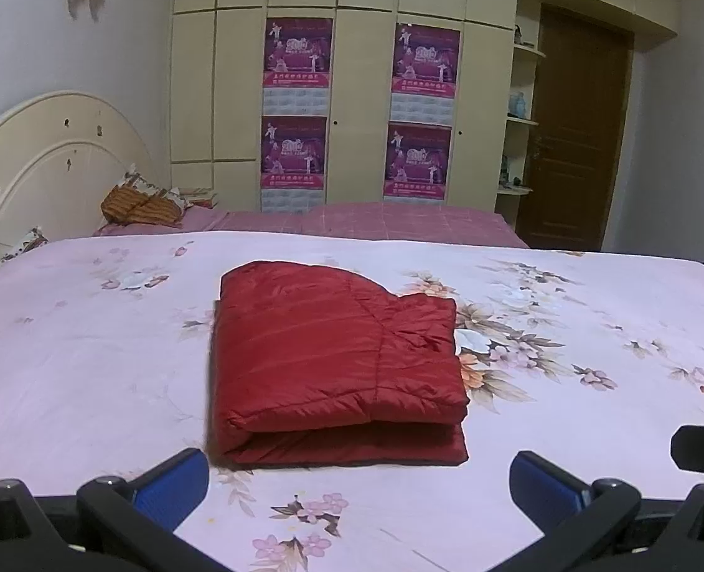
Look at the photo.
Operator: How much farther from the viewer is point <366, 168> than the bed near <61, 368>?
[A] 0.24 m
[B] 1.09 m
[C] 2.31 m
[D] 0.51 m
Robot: C
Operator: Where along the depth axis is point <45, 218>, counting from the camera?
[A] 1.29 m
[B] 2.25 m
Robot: A
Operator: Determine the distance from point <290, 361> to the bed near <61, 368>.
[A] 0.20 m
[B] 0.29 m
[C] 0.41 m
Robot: B
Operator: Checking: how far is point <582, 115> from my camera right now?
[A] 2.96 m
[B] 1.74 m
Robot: A
